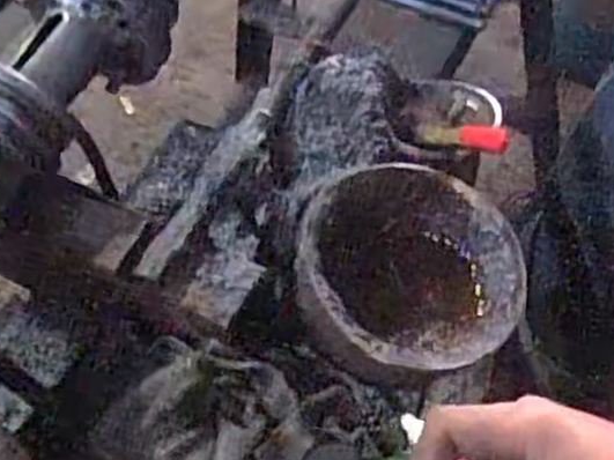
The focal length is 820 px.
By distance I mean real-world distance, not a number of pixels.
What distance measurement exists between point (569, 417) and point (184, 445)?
0.188 metres

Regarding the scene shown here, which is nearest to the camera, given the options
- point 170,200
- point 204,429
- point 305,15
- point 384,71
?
point 204,429

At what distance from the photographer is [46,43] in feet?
1.493

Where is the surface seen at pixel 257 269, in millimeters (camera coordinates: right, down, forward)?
(-26, 21, 447)

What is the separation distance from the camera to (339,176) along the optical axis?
475 millimetres

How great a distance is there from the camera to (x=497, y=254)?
18.61 inches

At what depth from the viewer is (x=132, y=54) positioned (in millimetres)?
477

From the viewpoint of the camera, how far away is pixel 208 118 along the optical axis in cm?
139.9

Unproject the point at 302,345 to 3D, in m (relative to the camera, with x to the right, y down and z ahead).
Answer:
(-0.002, 0.065, 0.467)

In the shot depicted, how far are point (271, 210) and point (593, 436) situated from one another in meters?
0.206

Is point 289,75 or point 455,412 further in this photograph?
point 289,75

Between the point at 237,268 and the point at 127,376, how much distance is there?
81 mm

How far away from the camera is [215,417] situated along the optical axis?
1.417 ft

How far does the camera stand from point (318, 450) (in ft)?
1.418

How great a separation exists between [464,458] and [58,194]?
0.242m

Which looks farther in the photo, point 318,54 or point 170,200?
point 170,200

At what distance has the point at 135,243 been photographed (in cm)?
44.0

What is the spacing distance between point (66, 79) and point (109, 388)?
0.174 metres

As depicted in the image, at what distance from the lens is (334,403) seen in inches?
17.76

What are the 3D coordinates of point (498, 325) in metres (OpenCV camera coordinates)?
(0.106, 0.053, 0.447)

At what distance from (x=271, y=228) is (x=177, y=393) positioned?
0.102 metres

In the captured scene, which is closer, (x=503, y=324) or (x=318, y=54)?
(x=503, y=324)

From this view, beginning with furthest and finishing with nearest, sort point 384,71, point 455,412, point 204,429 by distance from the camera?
point 384,71 > point 204,429 > point 455,412
